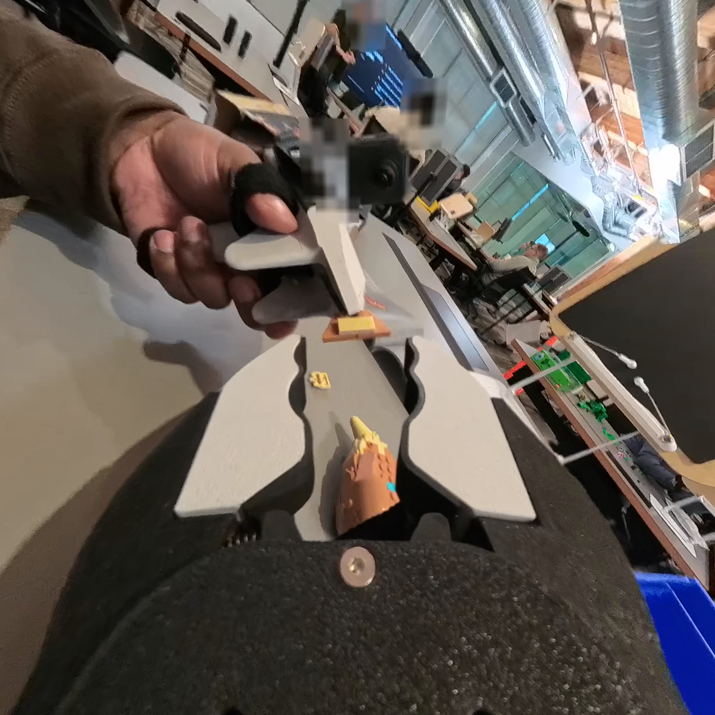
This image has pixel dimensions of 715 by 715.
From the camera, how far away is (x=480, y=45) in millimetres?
4876

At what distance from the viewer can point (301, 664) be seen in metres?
0.04

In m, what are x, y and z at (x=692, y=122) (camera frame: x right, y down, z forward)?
(3.231, -2.271, 2.897)

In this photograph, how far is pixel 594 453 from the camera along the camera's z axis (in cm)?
138.8

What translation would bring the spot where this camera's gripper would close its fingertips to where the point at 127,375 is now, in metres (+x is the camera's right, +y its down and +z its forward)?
(-0.144, 0.020, 0.044)

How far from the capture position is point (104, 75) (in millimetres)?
164

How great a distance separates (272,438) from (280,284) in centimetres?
13.2

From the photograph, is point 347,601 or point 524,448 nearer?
point 347,601

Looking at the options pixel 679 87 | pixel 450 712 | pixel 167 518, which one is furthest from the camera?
pixel 679 87

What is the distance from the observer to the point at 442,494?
6.6cm

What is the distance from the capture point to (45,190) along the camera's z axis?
17.2 cm

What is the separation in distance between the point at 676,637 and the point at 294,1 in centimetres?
763.2

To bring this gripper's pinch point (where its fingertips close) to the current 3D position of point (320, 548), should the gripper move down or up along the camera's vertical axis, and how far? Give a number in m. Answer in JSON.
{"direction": "down", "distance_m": 0.042}

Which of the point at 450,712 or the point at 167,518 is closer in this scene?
the point at 450,712

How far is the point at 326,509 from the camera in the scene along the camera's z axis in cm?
21.7

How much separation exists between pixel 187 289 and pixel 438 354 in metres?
0.16

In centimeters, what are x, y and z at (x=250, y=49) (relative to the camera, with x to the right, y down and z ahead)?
(-69.8, -200.8, 195.4)

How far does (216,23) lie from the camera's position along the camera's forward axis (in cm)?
172.8

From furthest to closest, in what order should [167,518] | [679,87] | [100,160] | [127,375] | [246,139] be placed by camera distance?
[679,87]
[246,139]
[127,375]
[100,160]
[167,518]

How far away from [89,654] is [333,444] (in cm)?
21.8

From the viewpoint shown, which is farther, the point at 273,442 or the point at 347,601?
the point at 273,442

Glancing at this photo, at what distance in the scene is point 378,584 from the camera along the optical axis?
4.8cm

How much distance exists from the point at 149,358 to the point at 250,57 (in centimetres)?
239.0

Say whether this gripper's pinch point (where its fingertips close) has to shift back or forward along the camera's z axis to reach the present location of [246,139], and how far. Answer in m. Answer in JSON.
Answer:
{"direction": "forward", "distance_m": 0.360}

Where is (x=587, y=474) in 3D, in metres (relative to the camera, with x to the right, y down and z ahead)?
(1.199, 0.610, 1.562)

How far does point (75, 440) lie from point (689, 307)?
28.58 inches

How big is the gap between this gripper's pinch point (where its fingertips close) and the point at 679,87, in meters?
4.38
